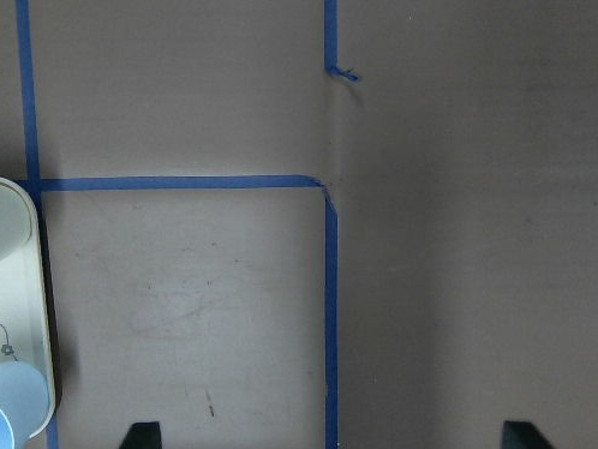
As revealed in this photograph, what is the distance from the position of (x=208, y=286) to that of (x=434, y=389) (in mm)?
209

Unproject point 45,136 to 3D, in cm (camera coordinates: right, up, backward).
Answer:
(-20.3, 7.1, -44.5)

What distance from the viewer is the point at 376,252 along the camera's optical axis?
45.5cm

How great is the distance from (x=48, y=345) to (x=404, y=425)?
1.004ft

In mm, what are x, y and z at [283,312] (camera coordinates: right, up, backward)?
(-12, -73, -461)

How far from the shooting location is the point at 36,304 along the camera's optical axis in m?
0.460

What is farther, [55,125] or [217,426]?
[217,426]

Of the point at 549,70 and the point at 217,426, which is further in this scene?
the point at 217,426

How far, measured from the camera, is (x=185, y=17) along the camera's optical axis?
43.3 cm

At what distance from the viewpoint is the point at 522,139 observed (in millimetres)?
443

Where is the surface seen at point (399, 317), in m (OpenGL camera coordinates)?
(0.083, -0.077, -0.461)

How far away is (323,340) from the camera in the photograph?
46.4 cm

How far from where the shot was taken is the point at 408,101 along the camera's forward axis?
1.443 feet

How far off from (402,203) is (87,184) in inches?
10.05

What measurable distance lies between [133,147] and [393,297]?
0.243 m

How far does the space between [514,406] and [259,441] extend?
0.716ft

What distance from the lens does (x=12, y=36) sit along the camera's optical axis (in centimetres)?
43.5

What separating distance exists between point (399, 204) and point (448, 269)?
67mm

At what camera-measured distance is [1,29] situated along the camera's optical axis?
1.424 feet

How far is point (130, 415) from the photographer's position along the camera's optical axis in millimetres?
473

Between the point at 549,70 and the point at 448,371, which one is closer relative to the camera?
the point at 549,70
